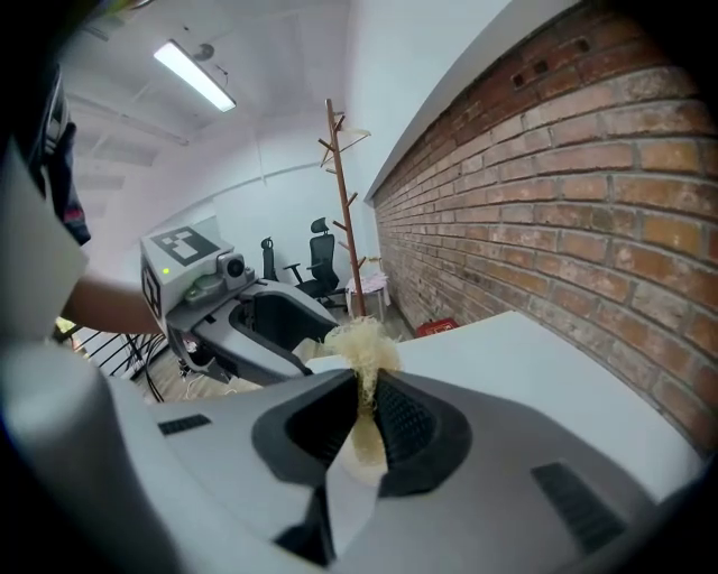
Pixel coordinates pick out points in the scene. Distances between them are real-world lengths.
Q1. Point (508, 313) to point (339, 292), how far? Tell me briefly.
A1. I'd say 93.9in.

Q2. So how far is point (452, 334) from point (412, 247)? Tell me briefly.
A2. About 36.0in.

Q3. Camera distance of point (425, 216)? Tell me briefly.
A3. The camera is 35.0in from point (425, 216).

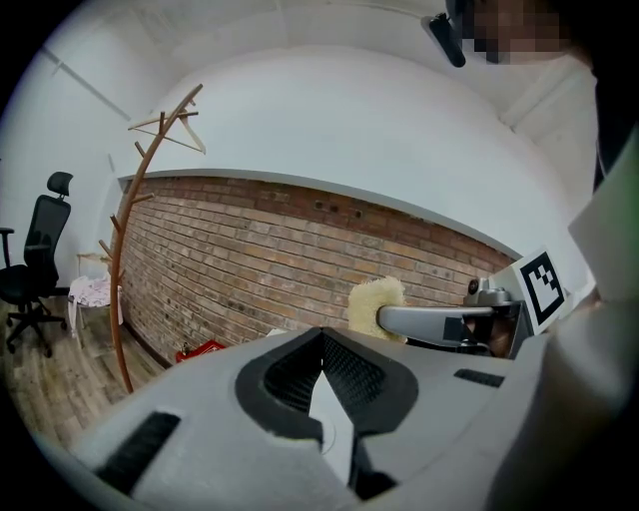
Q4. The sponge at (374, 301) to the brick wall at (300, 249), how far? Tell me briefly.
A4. I'd say 22.4in.

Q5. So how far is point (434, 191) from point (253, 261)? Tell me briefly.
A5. About 34.9in.

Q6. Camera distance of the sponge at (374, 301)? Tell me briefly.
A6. The camera is 5.6in from the sponge at (374, 301).

